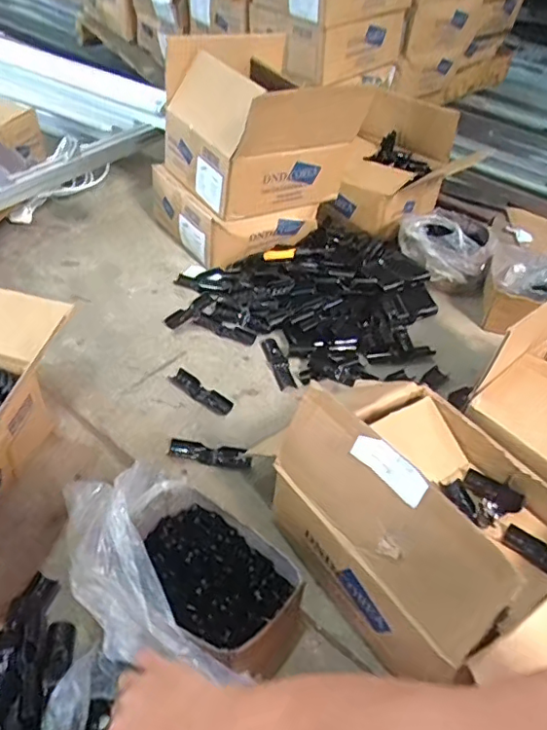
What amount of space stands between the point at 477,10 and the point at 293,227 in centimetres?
97.1

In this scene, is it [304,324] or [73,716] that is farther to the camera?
[304,324]

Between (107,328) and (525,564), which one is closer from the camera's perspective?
(525,564)

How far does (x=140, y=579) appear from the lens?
633 mm

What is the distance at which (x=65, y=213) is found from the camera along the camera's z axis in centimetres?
137.0

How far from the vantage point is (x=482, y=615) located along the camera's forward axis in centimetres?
55.4

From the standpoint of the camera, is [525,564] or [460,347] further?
[460,347]

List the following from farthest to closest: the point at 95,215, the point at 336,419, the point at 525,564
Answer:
the point at 95,215, the point at 525,564, the point at 336,419

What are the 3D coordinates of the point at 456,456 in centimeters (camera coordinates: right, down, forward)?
(26.7, 13.4, 83.6)

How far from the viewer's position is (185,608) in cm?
69.5

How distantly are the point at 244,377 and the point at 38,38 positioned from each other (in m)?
2.214

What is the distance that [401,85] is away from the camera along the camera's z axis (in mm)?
1681

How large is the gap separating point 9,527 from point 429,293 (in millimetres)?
907

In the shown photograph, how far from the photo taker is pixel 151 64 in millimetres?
1822

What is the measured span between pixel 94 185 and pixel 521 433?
1.172m

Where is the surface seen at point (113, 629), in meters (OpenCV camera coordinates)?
(-0.174, 0.287, 0.624)

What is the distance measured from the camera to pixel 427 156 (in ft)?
4.939

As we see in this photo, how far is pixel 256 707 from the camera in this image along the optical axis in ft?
1.500

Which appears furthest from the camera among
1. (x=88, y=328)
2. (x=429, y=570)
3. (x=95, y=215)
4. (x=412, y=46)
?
(x=412, y=46)

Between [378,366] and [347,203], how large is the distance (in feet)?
1.529

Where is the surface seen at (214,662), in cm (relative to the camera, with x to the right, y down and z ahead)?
(-6.1, 30.9, 59.8)

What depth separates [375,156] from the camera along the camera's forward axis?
4.829 feet

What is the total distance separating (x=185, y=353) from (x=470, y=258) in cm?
65.0
